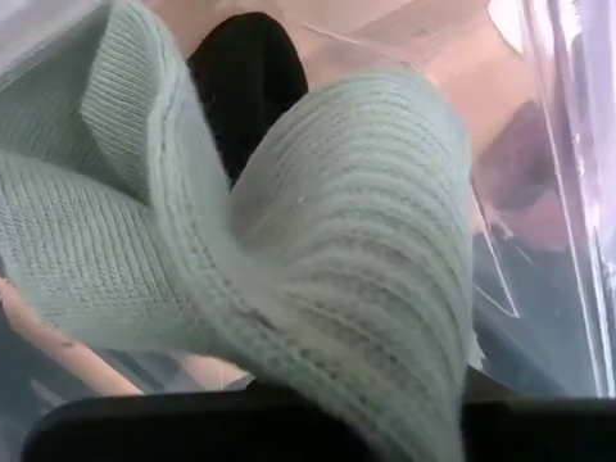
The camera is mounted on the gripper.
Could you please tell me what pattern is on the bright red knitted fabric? The knitted fabric is actually pale grey-green, not bright red, and it has a ribbed texture.
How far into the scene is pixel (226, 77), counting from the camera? 17.6 cm
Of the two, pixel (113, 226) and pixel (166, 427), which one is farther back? pixel (113, 226)
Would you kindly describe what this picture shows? A close-up shows a pale grey-green ribbed knit fabric bunched up in front of a rounded black object and clear plastic, with a black bar along the bottom edge.
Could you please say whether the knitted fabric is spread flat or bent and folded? Bent and folded
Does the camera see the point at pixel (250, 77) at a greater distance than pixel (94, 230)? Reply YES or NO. YES
